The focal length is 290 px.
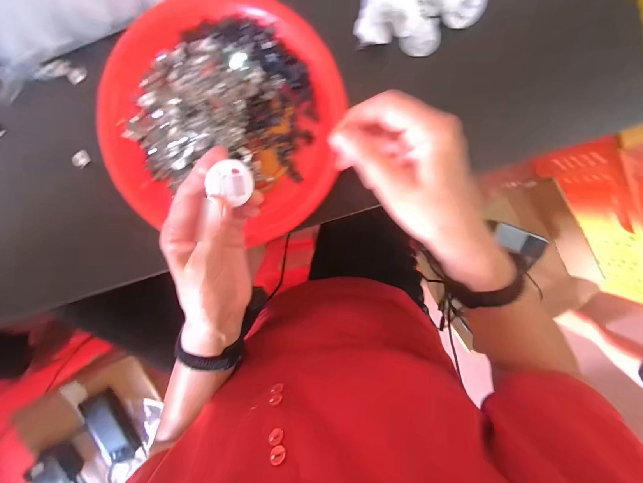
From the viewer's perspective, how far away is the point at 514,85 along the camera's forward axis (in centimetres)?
43.4

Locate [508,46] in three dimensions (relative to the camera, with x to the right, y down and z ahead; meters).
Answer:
(0.279, -0.291, 0.426)

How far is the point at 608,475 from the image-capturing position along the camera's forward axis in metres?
0.169

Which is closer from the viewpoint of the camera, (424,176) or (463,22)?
(424,176)

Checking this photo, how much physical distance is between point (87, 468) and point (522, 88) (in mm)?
1103

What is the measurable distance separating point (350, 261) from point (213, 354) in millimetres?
347

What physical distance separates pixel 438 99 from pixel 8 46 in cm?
55.7

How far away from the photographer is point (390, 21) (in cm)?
27.5

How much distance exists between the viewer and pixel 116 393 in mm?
626

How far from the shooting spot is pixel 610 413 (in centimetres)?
21.5

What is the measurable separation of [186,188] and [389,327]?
27.2 cm

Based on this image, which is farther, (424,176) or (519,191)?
(519,191)

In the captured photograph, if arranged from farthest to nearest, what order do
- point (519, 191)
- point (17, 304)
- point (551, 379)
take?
point (519, 191) > point (17, 304) > point (551, 379)

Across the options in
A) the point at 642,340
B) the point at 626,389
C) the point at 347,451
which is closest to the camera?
the point at 347,451

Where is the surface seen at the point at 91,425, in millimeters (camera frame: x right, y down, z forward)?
(-495, 396, 615)

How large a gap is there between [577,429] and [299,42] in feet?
1.250

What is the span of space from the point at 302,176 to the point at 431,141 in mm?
143

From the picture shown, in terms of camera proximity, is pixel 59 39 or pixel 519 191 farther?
pixel 519 191

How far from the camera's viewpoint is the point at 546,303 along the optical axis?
679 millimetres

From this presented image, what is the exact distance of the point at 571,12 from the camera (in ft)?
1.208

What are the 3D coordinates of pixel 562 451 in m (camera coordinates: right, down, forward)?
(0.156, 0.136, 0.185)

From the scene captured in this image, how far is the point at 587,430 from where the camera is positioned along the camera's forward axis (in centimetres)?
19.7

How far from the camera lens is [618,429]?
19.7 cm
